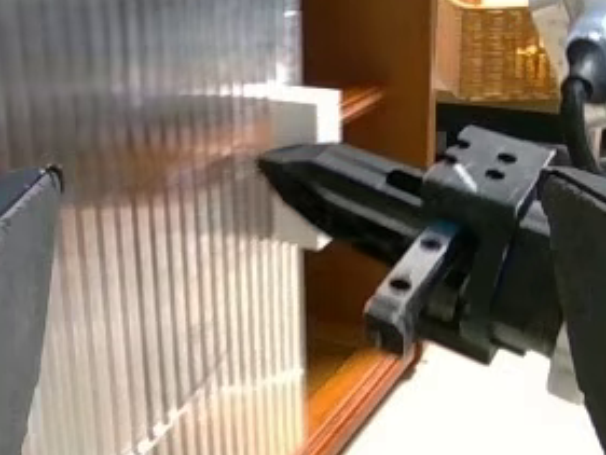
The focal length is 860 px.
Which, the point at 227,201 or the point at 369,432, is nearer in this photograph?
the point at 227,201

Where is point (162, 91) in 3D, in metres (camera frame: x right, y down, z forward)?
(-0.046, -0.045, 0.278)

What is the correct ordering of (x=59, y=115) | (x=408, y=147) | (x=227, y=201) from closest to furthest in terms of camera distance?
(x=59, y=115) → (x=227, y=201) → (x=408, y=147)

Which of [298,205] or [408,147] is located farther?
[408,147]

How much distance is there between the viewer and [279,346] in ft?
1.231

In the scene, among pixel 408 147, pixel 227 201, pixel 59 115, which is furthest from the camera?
pixel 408 147

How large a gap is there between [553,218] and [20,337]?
0.069m

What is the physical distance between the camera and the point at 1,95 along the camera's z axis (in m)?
0.220

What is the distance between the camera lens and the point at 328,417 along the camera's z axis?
1.477 feet

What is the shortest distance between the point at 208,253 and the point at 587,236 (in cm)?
22.1

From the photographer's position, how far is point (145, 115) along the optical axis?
0.895 feet

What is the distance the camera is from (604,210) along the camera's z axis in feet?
0.322

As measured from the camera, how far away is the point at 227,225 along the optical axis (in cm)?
32.1

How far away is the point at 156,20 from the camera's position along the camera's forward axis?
270 mm

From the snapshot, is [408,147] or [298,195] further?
[408,147]

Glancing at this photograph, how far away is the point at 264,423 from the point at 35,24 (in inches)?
8.31

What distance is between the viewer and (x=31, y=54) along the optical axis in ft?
0.745

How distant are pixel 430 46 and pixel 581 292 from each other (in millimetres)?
363

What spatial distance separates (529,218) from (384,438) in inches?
9.37

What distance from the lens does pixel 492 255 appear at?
10.30 inches

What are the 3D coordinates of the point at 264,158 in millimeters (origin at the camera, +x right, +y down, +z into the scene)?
(-15, -27, 331)

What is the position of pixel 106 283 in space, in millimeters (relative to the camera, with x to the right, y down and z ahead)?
(-62, 18, 269)

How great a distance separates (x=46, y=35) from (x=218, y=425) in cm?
17.5
